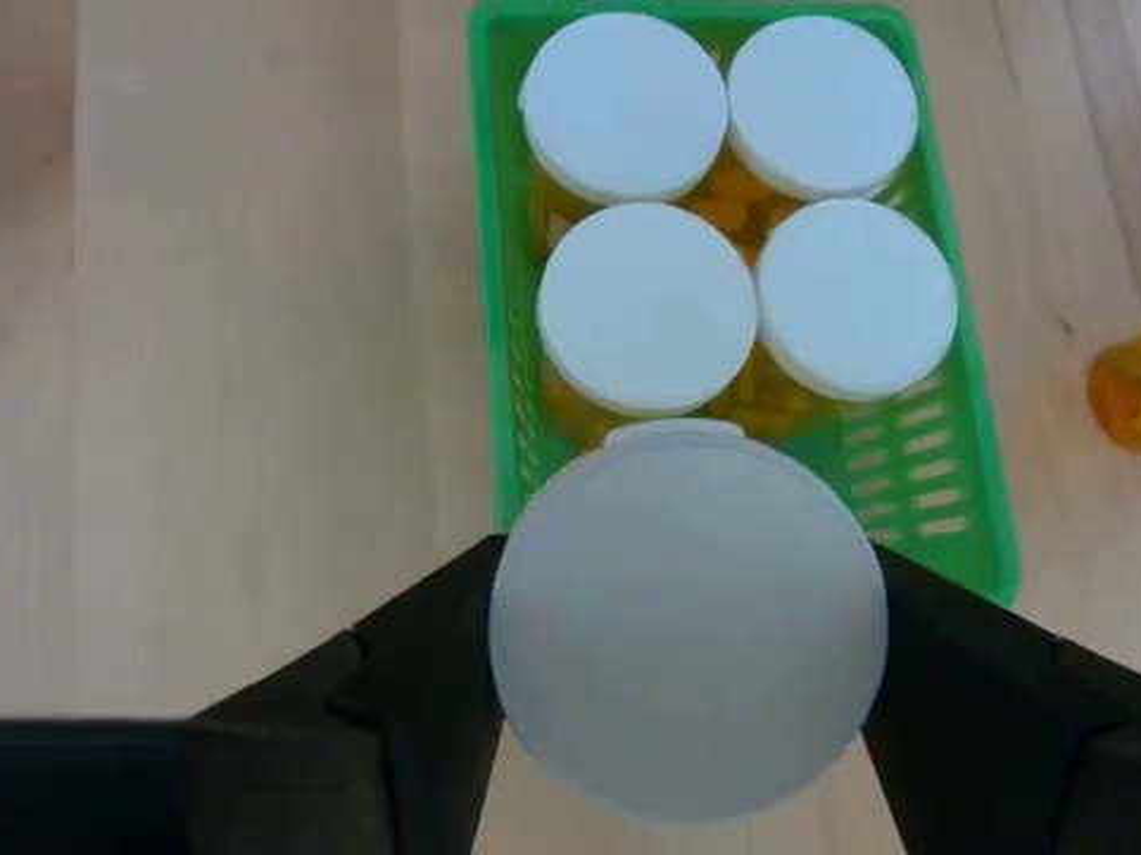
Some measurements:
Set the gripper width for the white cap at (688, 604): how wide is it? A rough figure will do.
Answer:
5 centimetres
